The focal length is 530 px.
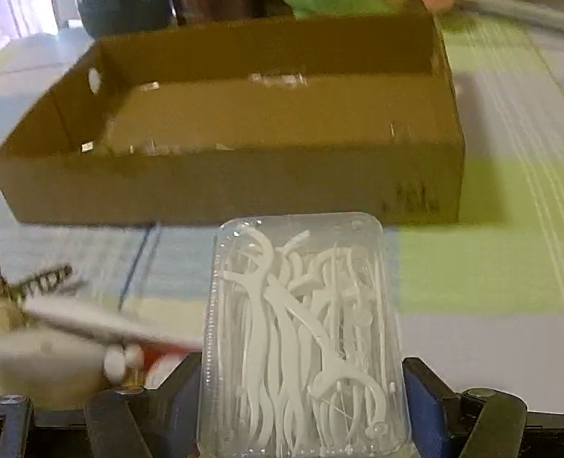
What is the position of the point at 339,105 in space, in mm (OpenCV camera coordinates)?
(50, -109, 466)

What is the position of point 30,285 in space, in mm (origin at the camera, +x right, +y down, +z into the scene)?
(-165, 36, 324)

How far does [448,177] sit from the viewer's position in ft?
1.028

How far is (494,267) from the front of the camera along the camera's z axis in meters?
0.311

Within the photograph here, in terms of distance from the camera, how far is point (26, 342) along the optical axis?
0.262 meters

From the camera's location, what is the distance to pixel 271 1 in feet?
2.099

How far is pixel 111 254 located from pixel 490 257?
254 millimetres

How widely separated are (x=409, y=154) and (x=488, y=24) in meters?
0.364

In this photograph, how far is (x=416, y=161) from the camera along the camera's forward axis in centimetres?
30.9

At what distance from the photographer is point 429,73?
1.586 feet

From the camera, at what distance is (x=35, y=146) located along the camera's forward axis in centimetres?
41.4

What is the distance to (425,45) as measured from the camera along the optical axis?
0.467 m

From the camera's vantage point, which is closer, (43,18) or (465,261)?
(465,261)

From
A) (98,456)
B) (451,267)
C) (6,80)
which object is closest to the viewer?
(98,456)

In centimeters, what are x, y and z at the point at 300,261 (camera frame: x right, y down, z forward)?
(0.5, 0.9, 15.3)

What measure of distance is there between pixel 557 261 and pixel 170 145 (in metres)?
0.318

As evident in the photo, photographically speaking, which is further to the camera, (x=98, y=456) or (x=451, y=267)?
(x=451, y=267)

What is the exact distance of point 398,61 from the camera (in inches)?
19.01

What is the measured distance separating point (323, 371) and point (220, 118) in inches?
14.74

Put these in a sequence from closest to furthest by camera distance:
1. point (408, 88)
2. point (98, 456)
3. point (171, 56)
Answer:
point (98, 456)
point (408, 88)
point (171, 56)

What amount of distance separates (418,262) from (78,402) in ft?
0.693

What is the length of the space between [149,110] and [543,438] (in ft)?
1.577

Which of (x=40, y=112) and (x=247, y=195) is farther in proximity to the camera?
(x=40, y=112)
